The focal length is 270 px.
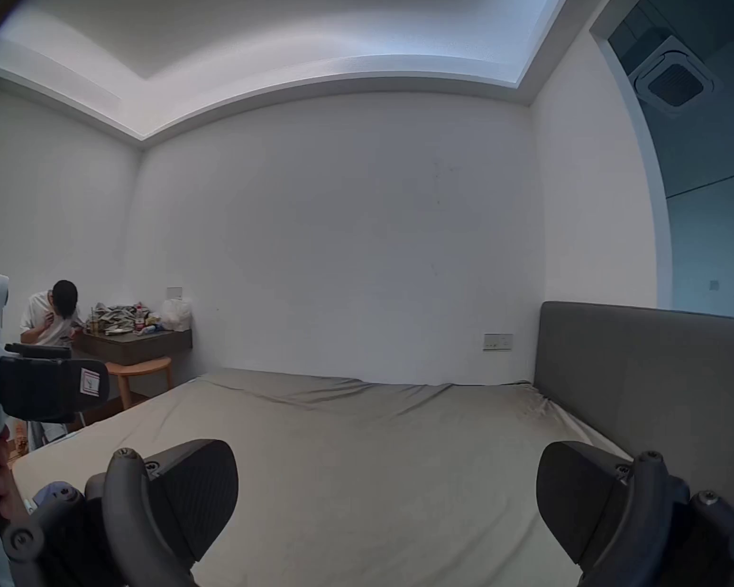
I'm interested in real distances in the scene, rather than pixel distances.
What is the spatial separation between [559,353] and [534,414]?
346 millimetres

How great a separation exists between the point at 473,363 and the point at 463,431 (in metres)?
0.61

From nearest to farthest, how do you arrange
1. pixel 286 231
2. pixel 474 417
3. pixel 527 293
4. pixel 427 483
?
pixel 427 483
pixel 474 417
pixel 527 293
pixel 286 231

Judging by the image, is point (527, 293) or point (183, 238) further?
point (183, 238)

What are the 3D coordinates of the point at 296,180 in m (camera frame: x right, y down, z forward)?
(-0.448, -0.711, 1.571)

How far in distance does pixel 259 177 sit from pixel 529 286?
181.7 centimetres

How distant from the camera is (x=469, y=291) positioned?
143.0 centimetres

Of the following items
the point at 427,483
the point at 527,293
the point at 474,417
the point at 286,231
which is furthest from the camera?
the point at 286,231

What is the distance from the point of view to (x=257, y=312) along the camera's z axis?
1.59 m

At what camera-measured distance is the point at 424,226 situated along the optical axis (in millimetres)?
1464

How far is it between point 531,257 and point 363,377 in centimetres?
121.9

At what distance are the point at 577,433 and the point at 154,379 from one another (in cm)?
216.3

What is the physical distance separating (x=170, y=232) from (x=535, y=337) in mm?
2632

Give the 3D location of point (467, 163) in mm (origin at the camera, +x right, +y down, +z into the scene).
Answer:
(584, -794, 1431)

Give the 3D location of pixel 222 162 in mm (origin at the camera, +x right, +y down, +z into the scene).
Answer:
(-1057, -966, 1656)

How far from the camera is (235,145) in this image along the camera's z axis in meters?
1.65

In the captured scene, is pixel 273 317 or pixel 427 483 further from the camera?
pixel 273 317

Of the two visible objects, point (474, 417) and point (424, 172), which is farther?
point (424, 172)

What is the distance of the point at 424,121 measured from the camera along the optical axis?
57.75 inches

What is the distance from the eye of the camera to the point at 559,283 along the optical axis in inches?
47.73

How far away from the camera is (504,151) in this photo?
1.40 metres

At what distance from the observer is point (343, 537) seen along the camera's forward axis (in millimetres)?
412

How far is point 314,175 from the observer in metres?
1.56
